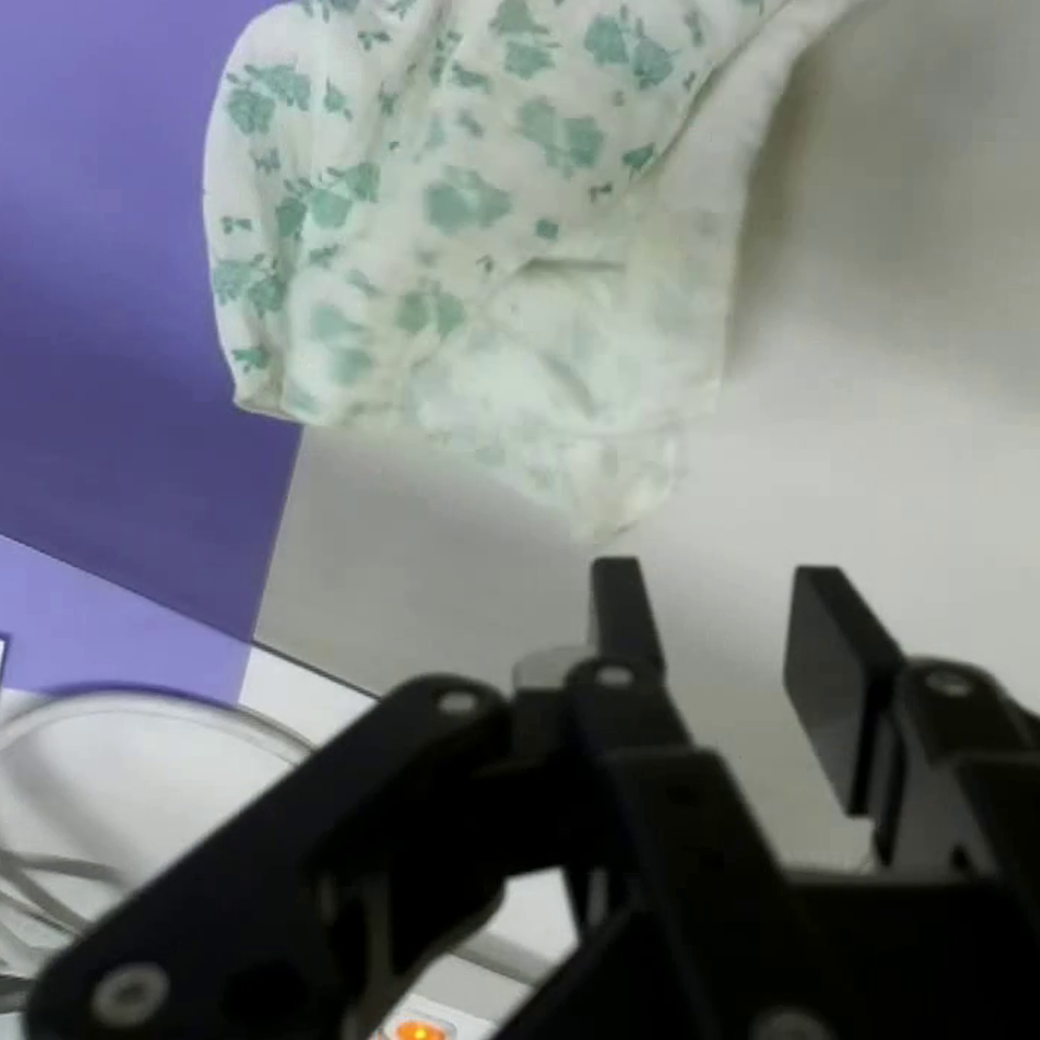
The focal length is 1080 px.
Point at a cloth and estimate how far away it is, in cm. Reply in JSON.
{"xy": [486, 133], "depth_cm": 36.2}
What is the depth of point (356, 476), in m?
0.404
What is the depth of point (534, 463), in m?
0.413
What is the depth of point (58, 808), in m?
0.436
